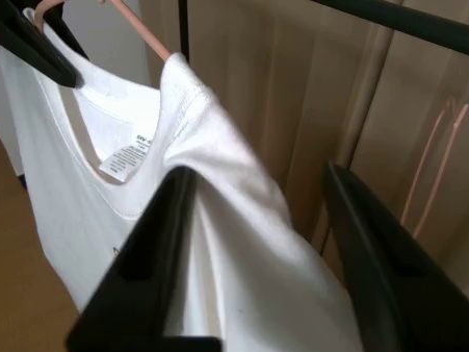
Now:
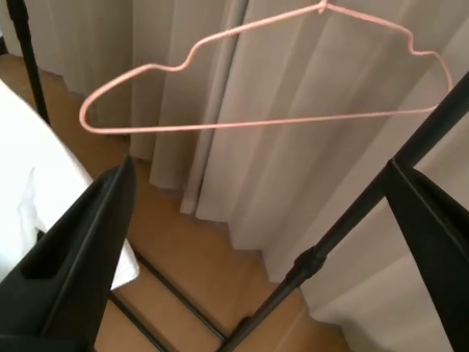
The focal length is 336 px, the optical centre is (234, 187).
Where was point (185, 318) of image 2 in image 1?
out of view
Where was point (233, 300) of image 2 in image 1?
out of view
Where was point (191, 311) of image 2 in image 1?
out of view
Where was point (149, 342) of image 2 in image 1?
out of view
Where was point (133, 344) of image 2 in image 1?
out of view
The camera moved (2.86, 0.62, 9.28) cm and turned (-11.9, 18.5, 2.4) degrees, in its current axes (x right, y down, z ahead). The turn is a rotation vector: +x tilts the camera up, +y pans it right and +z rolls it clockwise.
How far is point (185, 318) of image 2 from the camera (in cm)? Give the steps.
Match in image 1: out of view, so can't triangulate
Depth by eye ≈ 114.5 cm
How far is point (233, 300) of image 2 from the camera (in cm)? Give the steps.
Match in image 1: out of view, so can't triangulate
Depth by eye ≈ 121.3 cm
